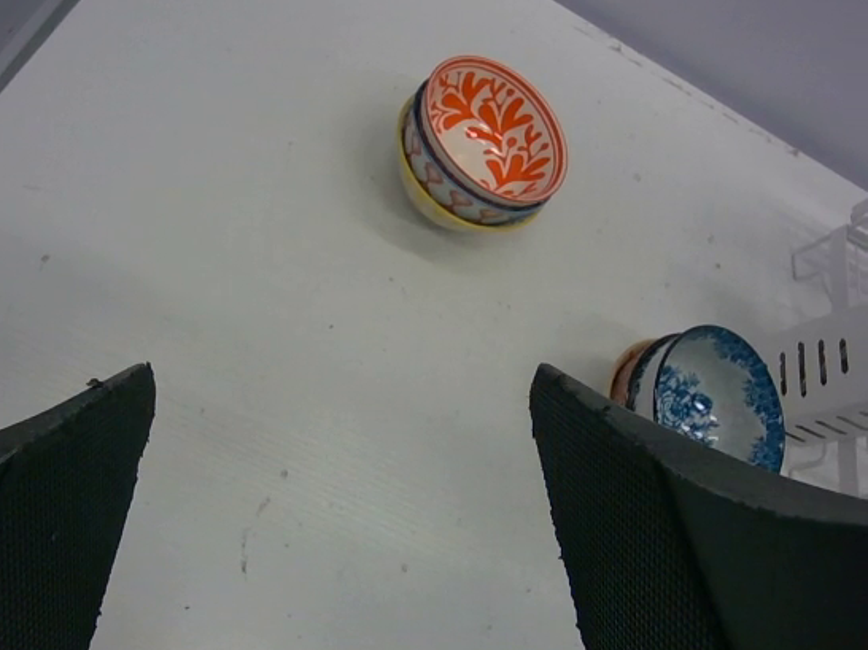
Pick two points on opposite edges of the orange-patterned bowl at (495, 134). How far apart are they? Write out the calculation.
Real size ≈ 11.4 cm
Edges: (434, 71), (554, 192)
Apparent size = √((554 - 434)² + (192 - 71)²) = 170 px
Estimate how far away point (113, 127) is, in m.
0.414
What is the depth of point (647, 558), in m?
0.087
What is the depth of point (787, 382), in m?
0.478
